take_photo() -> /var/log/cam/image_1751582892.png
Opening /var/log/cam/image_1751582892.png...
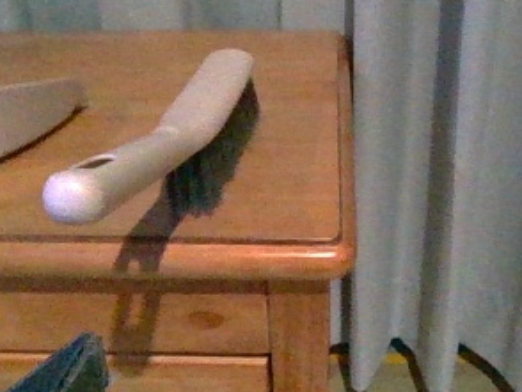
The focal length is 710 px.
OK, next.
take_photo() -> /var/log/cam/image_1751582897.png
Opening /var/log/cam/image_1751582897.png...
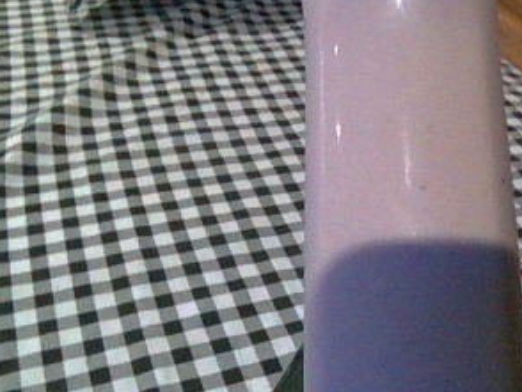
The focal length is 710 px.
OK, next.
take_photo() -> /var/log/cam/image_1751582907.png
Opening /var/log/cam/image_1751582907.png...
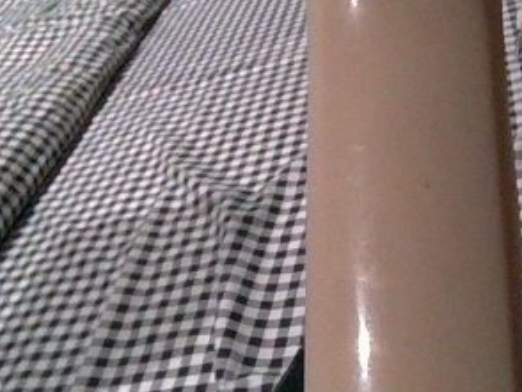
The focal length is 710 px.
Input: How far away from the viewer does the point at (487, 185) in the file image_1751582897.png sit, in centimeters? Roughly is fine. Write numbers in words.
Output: Seven centimetres
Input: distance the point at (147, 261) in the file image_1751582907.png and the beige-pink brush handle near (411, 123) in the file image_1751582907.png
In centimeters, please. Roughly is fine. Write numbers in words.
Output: Sixty-seven centimetres
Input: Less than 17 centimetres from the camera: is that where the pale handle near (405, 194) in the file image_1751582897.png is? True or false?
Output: True
